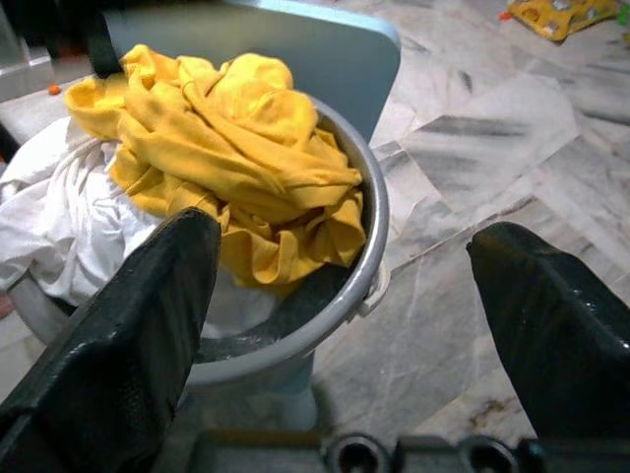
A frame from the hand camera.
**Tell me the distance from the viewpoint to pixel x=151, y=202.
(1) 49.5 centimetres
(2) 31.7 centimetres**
(2)

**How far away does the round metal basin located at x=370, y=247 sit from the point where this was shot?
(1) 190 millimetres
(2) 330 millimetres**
(2)

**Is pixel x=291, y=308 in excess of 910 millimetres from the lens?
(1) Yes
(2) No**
(2)

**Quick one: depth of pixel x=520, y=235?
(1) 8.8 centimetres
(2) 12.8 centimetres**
(1)

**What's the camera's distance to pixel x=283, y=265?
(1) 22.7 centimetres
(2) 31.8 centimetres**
(2)

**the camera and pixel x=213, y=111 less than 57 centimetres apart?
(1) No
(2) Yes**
(2)

